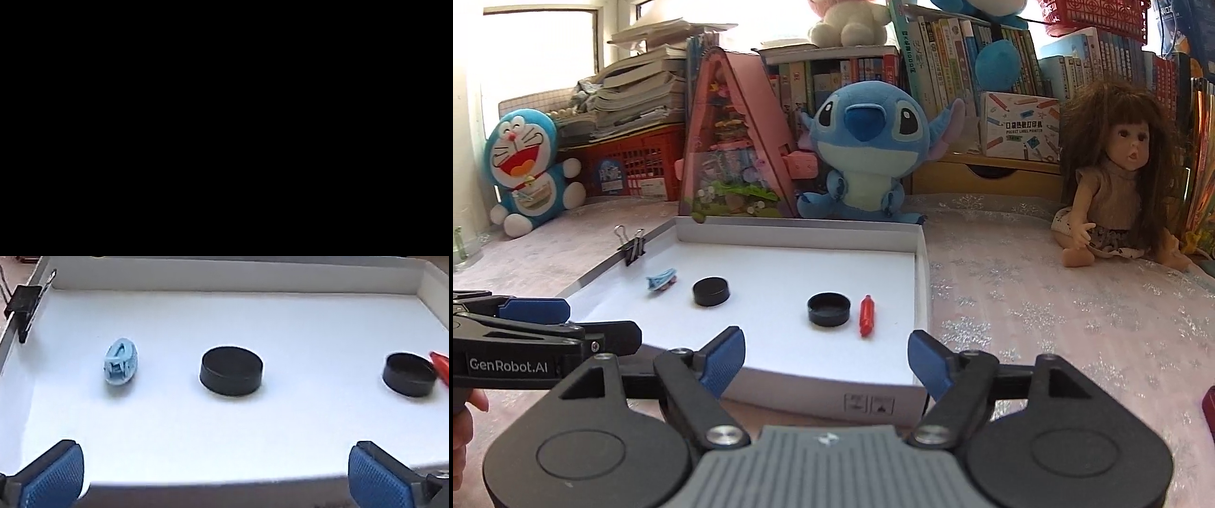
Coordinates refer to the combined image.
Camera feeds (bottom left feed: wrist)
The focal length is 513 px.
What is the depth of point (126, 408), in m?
0.250
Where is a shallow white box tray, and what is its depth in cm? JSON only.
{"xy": [153, 441], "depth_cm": 23.2}
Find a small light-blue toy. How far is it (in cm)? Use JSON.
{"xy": [121, 363], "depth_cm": 26.2}
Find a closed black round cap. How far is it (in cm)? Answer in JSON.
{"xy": [232, 370], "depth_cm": 26.9}
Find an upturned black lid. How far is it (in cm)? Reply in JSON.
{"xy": [410, 374], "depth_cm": 28.6}
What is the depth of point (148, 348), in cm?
30.2
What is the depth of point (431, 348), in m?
0.335
